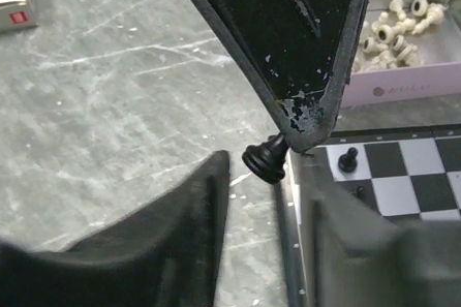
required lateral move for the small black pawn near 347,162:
right
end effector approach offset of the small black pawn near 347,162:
117 millimetres
